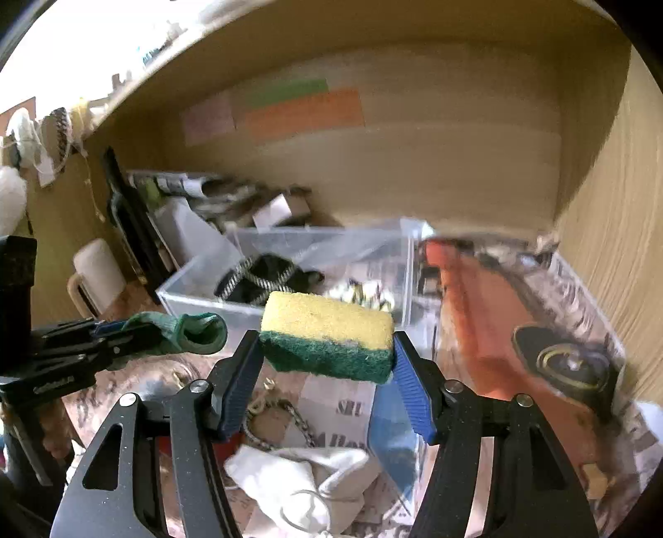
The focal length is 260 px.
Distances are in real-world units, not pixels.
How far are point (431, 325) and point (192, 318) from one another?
229 millimetres

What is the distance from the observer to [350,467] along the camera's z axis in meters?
0.118

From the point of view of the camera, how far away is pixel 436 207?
1.199 feet

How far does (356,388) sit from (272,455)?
3.93 inches

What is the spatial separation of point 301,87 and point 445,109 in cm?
22.1

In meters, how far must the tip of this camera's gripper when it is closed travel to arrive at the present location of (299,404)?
0.107

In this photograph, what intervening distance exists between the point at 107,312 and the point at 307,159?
44.9cm

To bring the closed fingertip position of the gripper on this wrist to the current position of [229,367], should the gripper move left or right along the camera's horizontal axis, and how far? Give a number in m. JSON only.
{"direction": "left", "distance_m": 0.036}

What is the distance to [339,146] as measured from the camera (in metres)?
0.367

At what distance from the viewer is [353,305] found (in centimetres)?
12.2

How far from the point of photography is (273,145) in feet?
1.315

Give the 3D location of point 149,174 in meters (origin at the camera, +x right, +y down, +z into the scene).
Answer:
(-0.315, -0.179, 0.354)

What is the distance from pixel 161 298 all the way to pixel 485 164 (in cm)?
46.1

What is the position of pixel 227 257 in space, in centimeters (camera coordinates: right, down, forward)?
(-14.1, -2.4, 34.9)

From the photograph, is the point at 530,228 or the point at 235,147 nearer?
the point at 530,228

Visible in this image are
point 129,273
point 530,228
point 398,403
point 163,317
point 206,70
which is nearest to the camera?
point 163,317

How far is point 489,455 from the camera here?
11.7 cm

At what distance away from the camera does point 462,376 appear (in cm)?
19.4

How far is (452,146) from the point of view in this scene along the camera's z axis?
0.994 feet

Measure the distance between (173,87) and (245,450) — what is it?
0.450m

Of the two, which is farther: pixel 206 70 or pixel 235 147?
pixel 235 147

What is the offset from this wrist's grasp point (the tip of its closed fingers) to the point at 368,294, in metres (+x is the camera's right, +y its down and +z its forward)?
(0.048, -0.013, 0.162)

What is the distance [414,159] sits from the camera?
33.8 centimetres

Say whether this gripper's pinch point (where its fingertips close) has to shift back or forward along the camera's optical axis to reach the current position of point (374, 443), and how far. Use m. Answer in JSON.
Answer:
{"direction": "forward", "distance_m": 0.031}

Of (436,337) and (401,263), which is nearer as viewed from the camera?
(436,337)

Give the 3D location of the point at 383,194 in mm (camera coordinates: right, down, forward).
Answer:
(92, -127, 388)

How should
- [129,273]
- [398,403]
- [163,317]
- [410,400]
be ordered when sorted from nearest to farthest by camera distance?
1. [410,400]
2. [163,317]
3. [398,403]
4. [129,273]
